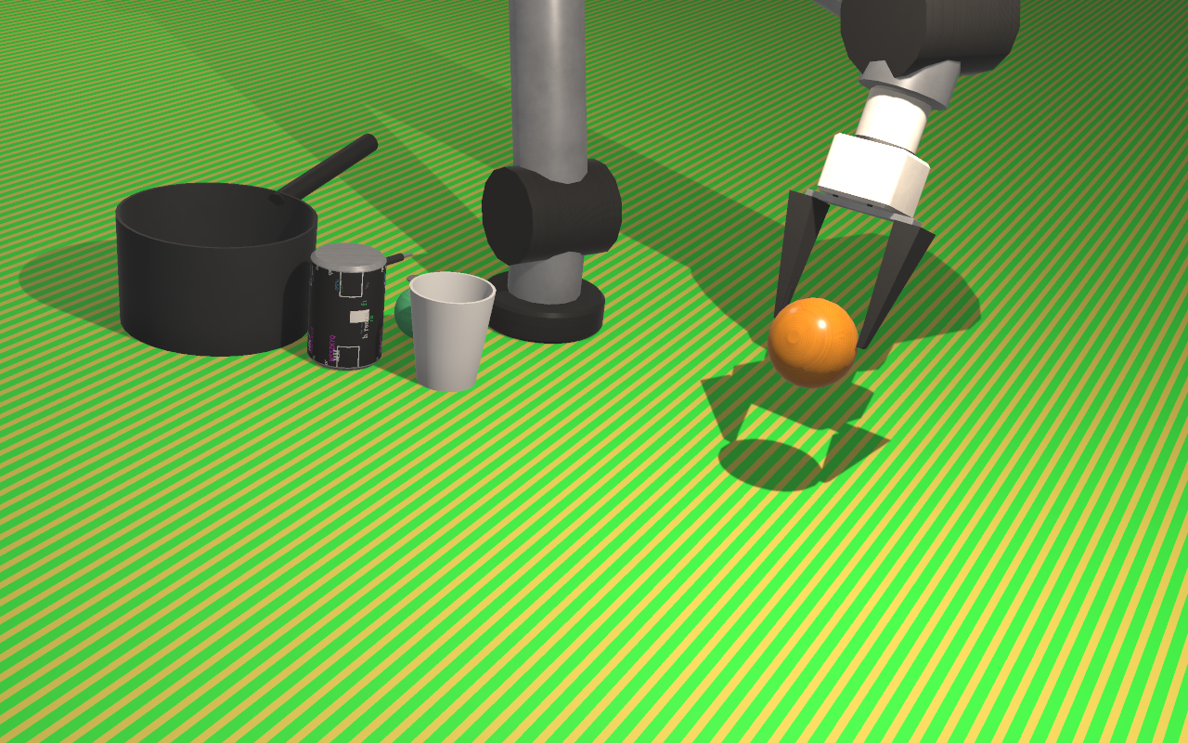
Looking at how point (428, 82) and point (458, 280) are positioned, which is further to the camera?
point (428, 82)

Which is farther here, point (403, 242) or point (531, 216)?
point (403, 242)

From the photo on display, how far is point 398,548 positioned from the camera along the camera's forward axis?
4.339 feet

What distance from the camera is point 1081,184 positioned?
2.522m

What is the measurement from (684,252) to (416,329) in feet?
1.816

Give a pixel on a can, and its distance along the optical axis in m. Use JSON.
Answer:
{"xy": [346, 306], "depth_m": 1.590}

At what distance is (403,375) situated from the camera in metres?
1.626

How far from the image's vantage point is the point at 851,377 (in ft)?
5.705

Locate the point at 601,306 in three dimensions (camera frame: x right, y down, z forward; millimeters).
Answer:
(8, -70, 1766)

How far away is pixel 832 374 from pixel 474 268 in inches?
25.13

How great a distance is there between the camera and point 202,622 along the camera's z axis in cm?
119.8

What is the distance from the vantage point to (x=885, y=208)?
1375 millimetres

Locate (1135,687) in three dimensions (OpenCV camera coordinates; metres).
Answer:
(0.412, 0.241, 1.248)

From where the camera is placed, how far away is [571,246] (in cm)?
171.8

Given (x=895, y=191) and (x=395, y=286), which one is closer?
(x=895, y=191)

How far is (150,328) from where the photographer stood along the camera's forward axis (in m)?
1.619

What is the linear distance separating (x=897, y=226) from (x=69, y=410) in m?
0.753

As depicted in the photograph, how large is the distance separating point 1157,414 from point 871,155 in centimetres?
55.3
